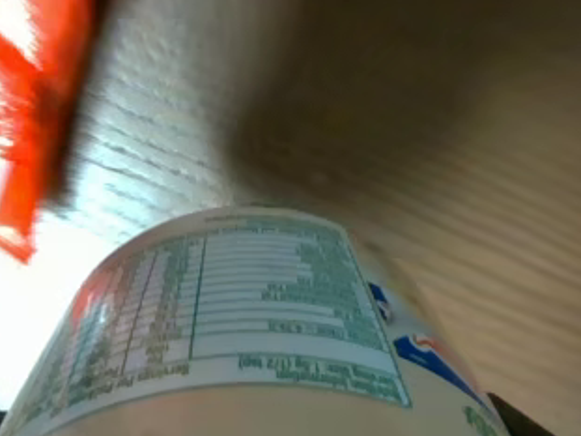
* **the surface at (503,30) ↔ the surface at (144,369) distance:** 5 in
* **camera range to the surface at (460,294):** 7 in
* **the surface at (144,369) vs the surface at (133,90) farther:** The surface at (133,90)
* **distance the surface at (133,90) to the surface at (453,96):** 3 in
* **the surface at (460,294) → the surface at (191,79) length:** 4 in
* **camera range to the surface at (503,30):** 6 in
